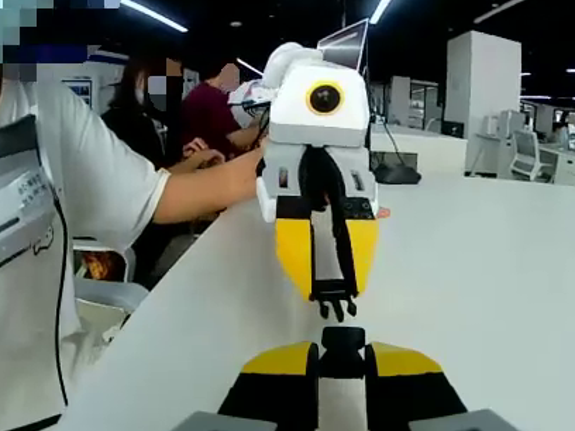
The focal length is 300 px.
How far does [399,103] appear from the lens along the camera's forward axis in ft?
17.114

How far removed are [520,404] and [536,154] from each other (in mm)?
3389

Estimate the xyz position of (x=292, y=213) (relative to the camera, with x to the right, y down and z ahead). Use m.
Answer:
(0.003, -0.001, 0.185)

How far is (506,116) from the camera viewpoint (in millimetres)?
3070

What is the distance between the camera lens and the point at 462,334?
162 millimetres

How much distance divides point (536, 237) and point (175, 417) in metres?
0.436

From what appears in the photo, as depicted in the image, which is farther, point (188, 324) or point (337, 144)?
point (337, 144)

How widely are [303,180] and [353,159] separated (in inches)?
1.90

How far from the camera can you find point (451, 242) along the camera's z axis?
299 millimetres

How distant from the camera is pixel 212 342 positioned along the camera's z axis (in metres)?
0.170

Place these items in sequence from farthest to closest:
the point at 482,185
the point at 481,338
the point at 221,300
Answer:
the point at 482,185
the point at 221,300
the point at 481,338

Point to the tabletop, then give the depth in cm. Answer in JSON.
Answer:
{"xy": [571, 303], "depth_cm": 16.2}

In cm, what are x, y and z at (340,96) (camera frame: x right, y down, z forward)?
(3.7, -8.9, 20.6)

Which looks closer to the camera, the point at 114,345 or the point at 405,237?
the point at 114,345

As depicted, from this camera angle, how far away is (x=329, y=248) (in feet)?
0.969

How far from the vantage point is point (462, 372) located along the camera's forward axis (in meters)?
0.132

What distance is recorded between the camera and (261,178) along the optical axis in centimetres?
21.4

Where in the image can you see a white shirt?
(106, 183)

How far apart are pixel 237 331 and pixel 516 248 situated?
0.317 m
